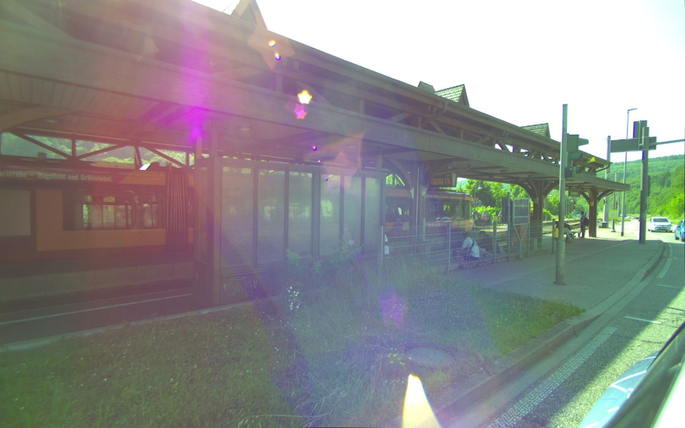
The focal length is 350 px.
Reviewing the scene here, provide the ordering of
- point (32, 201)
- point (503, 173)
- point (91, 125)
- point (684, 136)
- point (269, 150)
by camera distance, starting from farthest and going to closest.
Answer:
1. point (684, 136)
2. point (503, 173)
3. point (32, 201)
4. point (269, 150)
5. point (91, 125)

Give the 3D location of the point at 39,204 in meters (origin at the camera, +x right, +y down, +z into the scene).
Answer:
(-9.04, -0.16, 10.74)

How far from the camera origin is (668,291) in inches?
279

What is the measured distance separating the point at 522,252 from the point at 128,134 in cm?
1149

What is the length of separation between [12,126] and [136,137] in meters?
2.19

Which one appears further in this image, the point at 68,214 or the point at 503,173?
the point at 503,173

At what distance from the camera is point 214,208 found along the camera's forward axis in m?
5.24

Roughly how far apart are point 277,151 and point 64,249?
7914 mm

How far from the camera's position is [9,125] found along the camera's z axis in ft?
15.7

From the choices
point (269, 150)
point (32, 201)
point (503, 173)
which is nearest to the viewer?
point (269, 150)

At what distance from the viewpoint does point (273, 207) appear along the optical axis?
19.2ft

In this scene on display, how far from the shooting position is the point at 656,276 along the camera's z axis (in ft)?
29.1

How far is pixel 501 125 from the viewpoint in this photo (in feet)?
42.8

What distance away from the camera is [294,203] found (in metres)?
6.19

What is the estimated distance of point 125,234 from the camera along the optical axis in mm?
12345

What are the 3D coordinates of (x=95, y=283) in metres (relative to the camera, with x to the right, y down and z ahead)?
(-6.58, 1.91, 9.62)

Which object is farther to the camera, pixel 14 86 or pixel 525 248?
pixel 525 248

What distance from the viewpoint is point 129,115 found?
5412 mm

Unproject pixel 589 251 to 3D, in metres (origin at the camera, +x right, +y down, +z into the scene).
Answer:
(10.02, 1.60, 14.08)

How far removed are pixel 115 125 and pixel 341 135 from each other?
413 cm

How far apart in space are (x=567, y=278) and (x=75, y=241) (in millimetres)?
14201

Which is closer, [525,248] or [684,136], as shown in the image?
[525,248]

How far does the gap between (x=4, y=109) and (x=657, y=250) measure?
2020 centimetres
